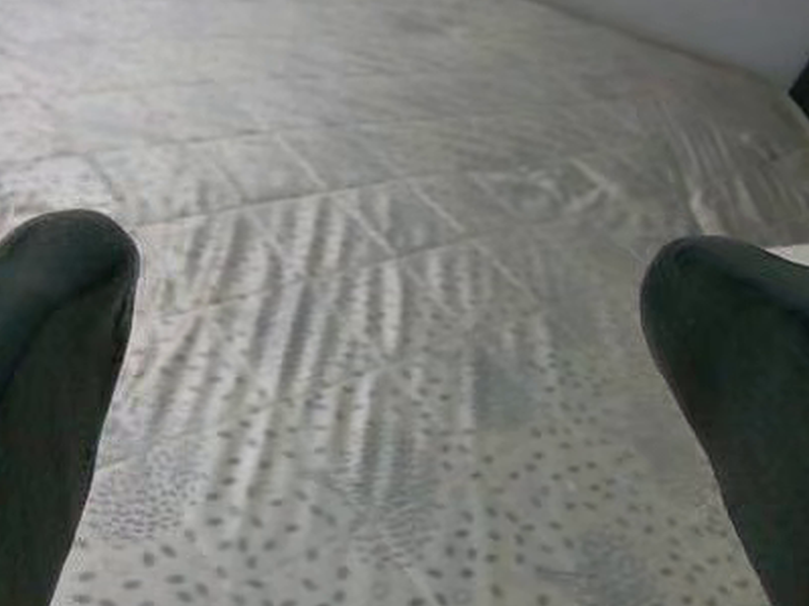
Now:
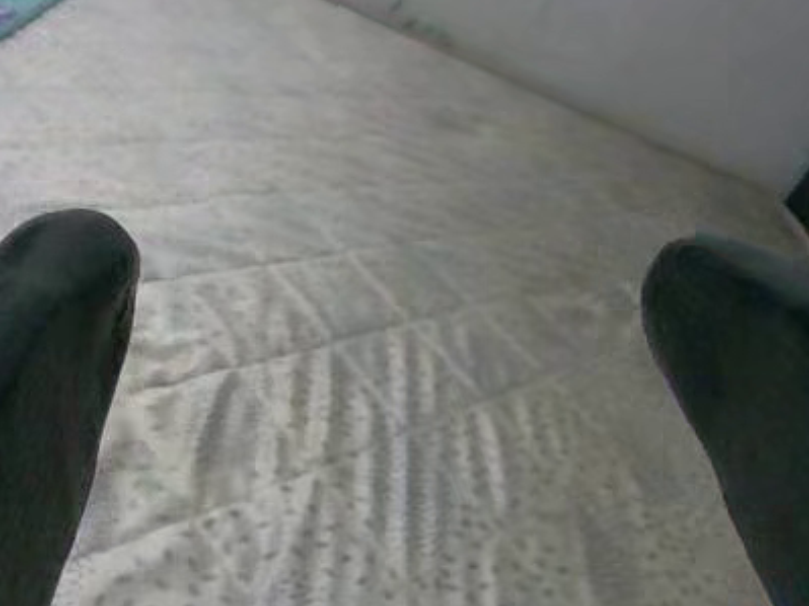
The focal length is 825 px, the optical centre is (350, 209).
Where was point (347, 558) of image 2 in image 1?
[222, 381]
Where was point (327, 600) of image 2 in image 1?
[194, 414]
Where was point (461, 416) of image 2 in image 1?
[369, 271]
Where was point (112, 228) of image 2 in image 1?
on the gripper
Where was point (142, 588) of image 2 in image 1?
hidden
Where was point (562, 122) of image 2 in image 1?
[543, 21]
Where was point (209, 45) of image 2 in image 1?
out of view
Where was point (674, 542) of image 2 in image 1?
[582, 382]
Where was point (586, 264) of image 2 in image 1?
[541, 145]
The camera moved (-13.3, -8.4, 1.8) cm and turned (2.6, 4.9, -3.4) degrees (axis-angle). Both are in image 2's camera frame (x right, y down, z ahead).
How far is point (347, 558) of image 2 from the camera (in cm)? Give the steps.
Match in image 1: (222, 381)
Lens distortion: small
With the camera's turn undone = (222, 381) rotated by (-2.6, -4.9, 3.4) degrees = (135, 414)
Parallax in x = 135 − 347 = -212 px
Pixels from centre = 135 − 350 = -215 px
Depth = (focal length × move right − pixels from centre × move ahead) / parallax = (825 × (-13.3) − (-215) × 1.8) / (-212) = (-10972.5 − (-387)) / (-212) = -10585.5 / (-212) = 49.9 cm
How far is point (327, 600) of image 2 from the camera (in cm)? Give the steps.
Match in image 1: (194, 414)
Lens distortion: small
With the camera's turn undone = (194, 414) rotated by (-2.6, -4.9, 3.4) degrees = (104, 447)
Parallax in x = 104 − 327 = -223 px
Pixels from centre = 104 − 350 = -246 px
Depth = (focal length × move right − pixels from centre × move ahead) / parallax = (825 × (-13.3) − (-246) × 1.8) / (-223) = (-10972.5 − (-442.8)) / (-223) = -10529.7 / (-223) = 47.2 cm
